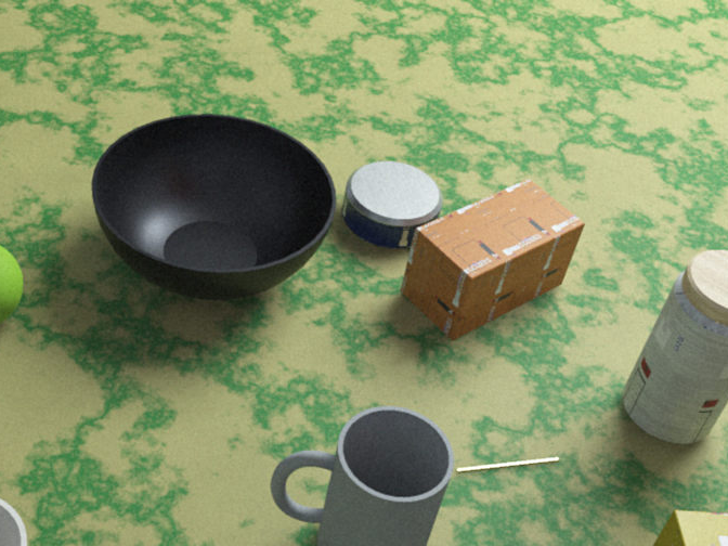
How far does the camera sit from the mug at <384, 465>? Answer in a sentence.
The camera is 74.9 centimetres from the mug at <384, 465>.
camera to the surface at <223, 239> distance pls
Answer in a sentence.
The depth is 94.2 centimetres.
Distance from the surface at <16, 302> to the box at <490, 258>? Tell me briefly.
About 36.0 centimetres.
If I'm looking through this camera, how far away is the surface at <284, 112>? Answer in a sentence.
It's 109.1 centimetres away.
